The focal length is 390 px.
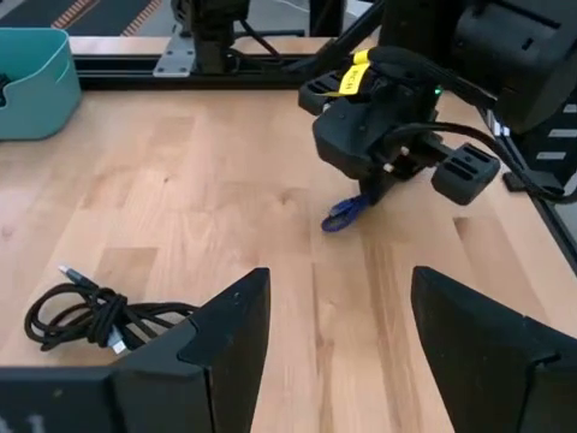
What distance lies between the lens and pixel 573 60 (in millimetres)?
211

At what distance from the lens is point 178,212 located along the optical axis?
38.7 centimetres

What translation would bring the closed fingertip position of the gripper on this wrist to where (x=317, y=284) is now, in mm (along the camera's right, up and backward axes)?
(11, -37, -218)

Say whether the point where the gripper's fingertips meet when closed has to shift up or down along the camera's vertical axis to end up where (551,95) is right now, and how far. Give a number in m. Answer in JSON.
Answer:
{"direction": "up", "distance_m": 0.090}

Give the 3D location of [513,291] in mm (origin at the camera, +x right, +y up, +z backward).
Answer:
(189, -63, -317)

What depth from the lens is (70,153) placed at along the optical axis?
454 millimetres

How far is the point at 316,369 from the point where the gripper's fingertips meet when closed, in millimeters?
190

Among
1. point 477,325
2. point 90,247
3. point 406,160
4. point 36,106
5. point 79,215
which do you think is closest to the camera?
point 477,325

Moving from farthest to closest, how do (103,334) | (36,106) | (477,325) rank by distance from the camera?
(36,106) > (103,334) > (477,325)

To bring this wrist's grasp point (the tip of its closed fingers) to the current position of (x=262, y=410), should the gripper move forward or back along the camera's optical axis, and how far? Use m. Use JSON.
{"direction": "forward", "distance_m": 0.150}

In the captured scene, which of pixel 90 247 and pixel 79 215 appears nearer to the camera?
pixel 90 247

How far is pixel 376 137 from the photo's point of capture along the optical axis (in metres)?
0.27

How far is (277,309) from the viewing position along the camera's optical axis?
31.0 cm

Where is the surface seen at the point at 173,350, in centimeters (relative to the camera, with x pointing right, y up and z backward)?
(-1.8, -2.1, -6.3)

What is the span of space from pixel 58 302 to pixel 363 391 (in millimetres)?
250

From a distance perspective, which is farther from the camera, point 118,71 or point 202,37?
point 118,71

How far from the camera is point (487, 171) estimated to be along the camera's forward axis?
0.921 feet

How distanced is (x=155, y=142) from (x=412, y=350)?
0.36 m

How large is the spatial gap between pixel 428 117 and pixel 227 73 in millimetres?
329

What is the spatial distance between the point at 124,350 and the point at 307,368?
0.436 ft

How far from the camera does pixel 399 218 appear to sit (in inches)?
14.81

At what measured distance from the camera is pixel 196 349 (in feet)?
0.21

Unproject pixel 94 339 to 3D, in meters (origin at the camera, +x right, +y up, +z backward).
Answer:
(-0.131, -0.083, -0.266)

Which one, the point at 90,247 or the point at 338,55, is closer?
the point at 90,247

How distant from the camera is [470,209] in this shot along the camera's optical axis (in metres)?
0.38

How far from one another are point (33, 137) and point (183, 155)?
0.18 metres

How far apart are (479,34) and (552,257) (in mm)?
228
